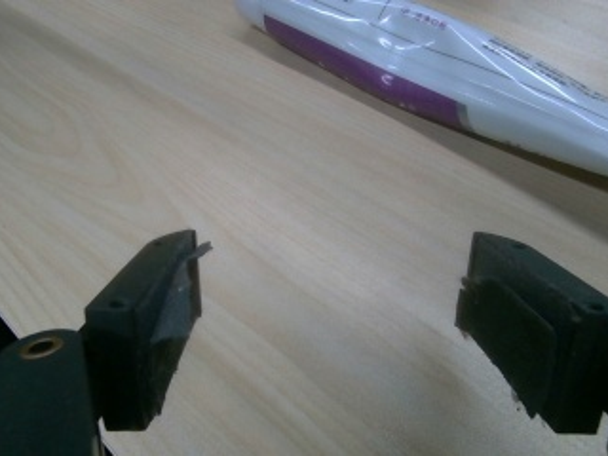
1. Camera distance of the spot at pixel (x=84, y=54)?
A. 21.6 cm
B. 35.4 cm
A.
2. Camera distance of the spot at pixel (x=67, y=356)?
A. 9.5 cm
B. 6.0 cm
B.
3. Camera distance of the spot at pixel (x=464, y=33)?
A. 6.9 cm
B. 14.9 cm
B.
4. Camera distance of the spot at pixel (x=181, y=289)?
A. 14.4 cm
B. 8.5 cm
B.
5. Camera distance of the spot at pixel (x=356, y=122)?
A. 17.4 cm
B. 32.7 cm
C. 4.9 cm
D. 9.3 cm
A.
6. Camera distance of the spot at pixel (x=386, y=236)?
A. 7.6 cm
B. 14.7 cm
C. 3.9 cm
B.
